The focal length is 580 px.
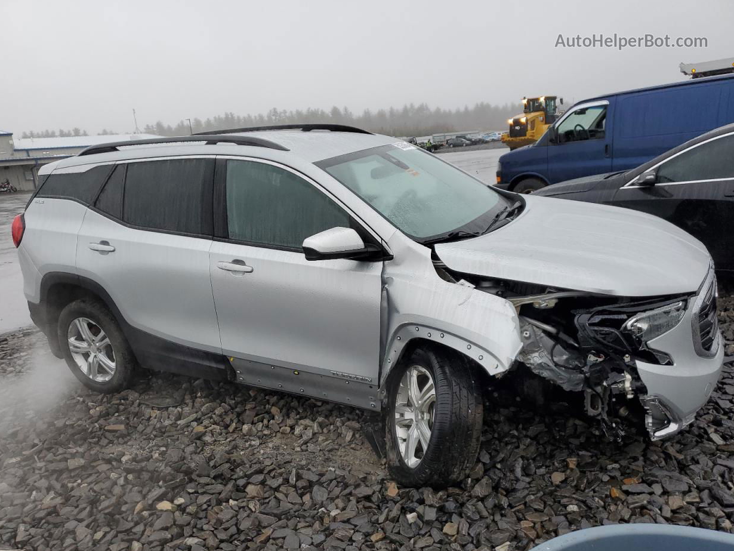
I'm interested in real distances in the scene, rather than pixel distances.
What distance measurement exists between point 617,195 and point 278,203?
12.3 feet

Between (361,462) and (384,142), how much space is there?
2144 mm

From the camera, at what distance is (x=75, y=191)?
14.5 feet

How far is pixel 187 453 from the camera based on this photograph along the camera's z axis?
366 cm

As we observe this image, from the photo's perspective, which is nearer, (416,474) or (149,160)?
(416,474)

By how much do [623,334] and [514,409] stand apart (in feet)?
3.58

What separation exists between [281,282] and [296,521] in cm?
128

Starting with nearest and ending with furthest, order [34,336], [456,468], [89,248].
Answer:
[456,468] → [89,248] → [34,336]

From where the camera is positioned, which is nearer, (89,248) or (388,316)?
(388,316)

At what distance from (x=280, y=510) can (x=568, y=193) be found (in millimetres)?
4675

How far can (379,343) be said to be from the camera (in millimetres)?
3095

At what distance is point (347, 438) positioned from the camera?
3.62 meters

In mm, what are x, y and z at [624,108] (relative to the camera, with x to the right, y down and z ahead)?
(3584, -2326, 8105)

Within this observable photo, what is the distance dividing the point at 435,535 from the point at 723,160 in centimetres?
432

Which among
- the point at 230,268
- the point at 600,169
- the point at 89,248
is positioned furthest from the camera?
the point at 600,169

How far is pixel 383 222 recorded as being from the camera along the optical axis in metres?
3.11

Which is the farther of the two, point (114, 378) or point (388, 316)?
point (114, 378)

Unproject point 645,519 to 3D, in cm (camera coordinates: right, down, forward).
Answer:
(128, 112, 266)

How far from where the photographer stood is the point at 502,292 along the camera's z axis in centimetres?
294

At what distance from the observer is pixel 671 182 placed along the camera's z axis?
537 centimetres

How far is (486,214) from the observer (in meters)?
3.69

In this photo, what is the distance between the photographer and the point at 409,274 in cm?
297

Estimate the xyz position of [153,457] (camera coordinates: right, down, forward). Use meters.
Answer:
(-1.35, 1.15, 3.66)
